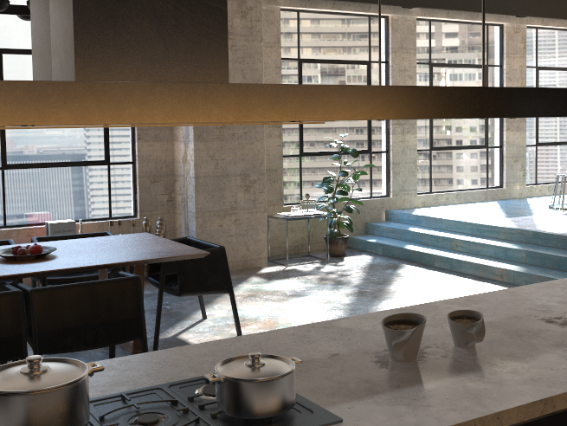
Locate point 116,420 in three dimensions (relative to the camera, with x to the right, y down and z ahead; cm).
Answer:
(-42, 52, 198)

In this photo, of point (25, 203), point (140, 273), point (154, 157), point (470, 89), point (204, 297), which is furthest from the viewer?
point (154, 157)

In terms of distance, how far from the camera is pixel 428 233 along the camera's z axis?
9502mm

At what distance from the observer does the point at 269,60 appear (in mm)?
9580

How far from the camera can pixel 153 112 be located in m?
1.69

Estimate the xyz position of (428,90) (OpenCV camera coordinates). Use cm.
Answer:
(40, -34, 210)

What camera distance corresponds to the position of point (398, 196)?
10845mm

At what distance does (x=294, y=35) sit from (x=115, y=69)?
27.4 ft

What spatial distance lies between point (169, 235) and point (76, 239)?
2719 millimetres

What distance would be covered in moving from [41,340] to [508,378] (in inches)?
124

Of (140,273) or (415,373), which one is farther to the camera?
(140,273)

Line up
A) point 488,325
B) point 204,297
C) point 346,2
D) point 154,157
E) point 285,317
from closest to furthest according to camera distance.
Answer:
point 488,325
point 285,317
point 204,297
point 154,157
point 346,2

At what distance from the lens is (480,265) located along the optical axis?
8.28 m

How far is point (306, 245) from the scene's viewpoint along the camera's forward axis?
1011 cm

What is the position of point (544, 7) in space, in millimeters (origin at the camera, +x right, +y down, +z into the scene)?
(4055, -3186, 11737)

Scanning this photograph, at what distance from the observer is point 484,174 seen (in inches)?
463

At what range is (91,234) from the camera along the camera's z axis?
6927 mm

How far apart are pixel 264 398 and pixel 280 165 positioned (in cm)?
795

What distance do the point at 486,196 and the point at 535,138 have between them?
1453 mm

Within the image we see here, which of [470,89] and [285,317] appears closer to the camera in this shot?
[470,89]

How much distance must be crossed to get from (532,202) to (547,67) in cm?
240

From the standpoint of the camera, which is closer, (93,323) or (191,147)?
(93,323)

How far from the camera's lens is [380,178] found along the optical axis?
1074 centimetres
